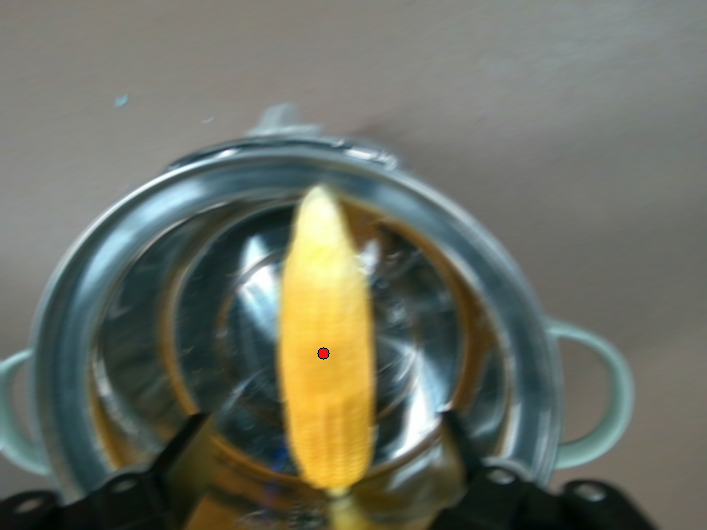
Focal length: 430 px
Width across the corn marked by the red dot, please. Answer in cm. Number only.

3.9

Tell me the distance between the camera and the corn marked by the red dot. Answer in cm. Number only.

17.8

